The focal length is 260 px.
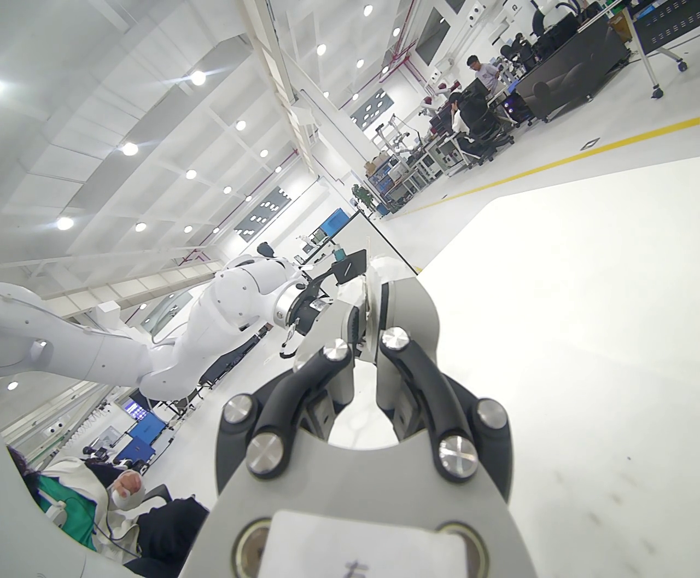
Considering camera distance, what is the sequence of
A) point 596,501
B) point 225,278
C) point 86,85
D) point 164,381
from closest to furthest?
point 596,501
point 225,278
point 164,381
point 86,85

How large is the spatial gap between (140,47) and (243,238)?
3.86 m

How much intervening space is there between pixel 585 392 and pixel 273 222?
589.7 cm

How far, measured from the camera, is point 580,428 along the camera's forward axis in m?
0.18

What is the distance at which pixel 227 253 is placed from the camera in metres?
5.76

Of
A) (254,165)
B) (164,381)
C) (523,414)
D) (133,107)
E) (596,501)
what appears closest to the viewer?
(596,501)

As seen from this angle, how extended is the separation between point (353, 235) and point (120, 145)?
3094mm

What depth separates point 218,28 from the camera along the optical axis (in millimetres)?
2504

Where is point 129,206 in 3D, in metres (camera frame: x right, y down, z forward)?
(-3.352, -1.135, 3.717)

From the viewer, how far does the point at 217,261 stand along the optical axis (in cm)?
577.0

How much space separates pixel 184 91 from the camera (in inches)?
113.24

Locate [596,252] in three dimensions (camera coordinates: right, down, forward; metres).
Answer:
(0.275, -0.035, 0.288)

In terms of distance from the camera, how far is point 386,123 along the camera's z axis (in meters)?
5.81

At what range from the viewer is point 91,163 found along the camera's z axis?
2.65m

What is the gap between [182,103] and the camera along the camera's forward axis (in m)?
3.00

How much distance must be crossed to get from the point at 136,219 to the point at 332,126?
3618 mm

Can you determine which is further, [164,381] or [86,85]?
[86,85]

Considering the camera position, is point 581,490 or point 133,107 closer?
point 581,490

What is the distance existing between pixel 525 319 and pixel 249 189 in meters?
6.29

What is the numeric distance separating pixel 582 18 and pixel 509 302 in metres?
4.49

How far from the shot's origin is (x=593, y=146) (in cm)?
201.5

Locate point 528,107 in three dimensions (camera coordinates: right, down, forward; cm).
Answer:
(238.1, -240.0, 343.1)

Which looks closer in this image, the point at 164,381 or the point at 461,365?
the point at 461,365
